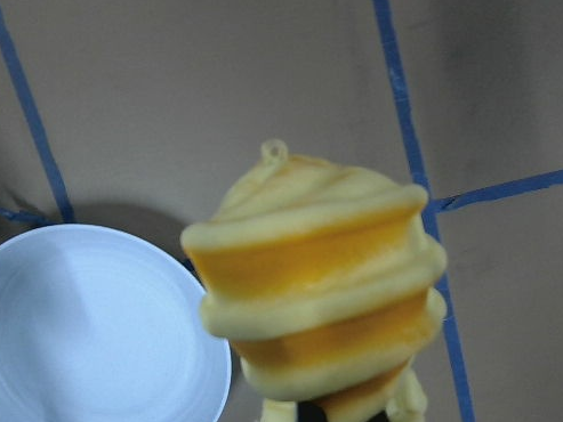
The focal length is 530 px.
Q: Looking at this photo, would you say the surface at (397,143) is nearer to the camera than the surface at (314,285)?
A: Nope.
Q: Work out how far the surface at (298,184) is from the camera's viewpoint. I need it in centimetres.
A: 12.3 cm.
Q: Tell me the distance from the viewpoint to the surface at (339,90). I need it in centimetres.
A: 35.0 cm.
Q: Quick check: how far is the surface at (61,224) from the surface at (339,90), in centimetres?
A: 21.7 cm.
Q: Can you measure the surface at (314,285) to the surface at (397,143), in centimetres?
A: 25.8 cm.
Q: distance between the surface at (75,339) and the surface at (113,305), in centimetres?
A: 4.2 cm.
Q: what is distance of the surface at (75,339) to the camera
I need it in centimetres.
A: 40.2 cm.
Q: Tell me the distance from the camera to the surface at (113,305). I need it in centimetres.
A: 39.4 cm.
